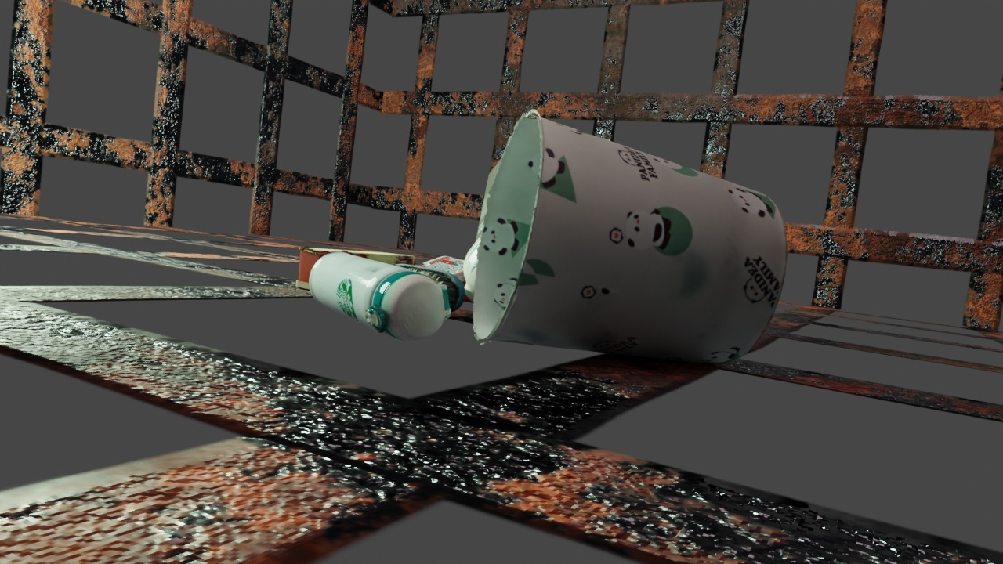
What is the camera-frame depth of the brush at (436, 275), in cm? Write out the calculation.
Edge pixels: (399, 263), (455, 310)
True span across the view: about 9.4 cm
Apparent span = sqrt((455 - 399)^2 + (310 - 263)^2) = 73 px
Focal length: about 720 px
Depth = focal length * true span / apparent span = 720 * 9.4 / 73 = 92.7 cm
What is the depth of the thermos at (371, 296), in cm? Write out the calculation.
Edge pixels: (311, 269), (445, 321)
True span across the view: about 14.2 cm
Apparent span = sqrt((445 - 311)^2 + (321 - 269)^2) = 144 px
Depth = focal length * true span / apparent span = 720 * 14.2 / 144 = 71.0 cm
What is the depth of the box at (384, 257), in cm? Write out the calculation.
Edge pixels: (299, 256), (415, 263)
True span across the view: about 17.1 cm
Apparent span = sqrt((415 - 299)^2 + (263 - 256)^2) = 116 px
Depth = focal length * true span / apparent span = 720 * 17.1 / 116 = 106.1 cm
